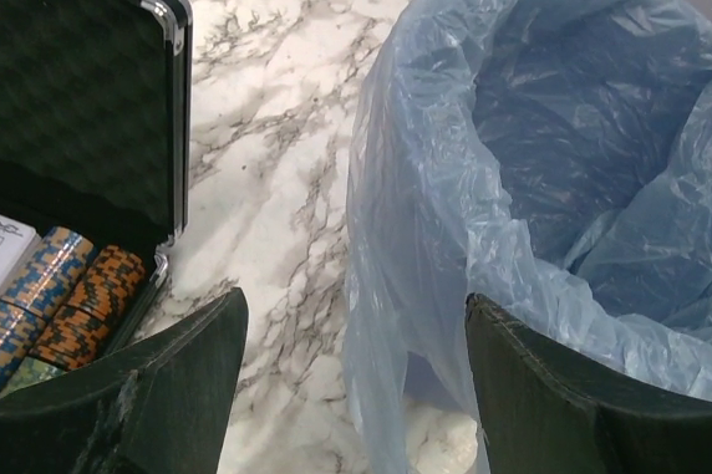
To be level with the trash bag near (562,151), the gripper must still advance 20.9 cm.
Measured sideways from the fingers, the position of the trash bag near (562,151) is 14.8 cm to the right.
